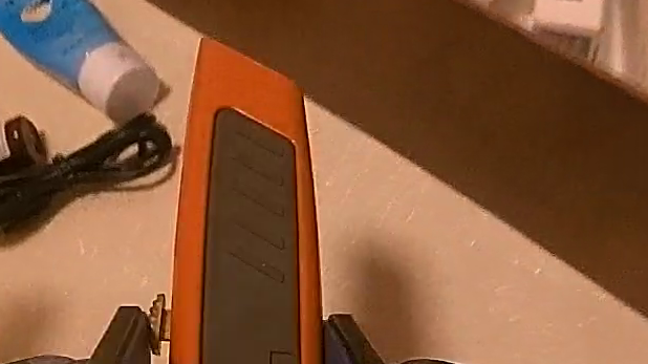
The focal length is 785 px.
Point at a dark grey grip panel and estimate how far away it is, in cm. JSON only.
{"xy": [245, 256], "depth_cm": 13.8}
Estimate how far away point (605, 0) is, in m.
0.28
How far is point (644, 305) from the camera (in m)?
0.24
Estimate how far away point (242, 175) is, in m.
0.15
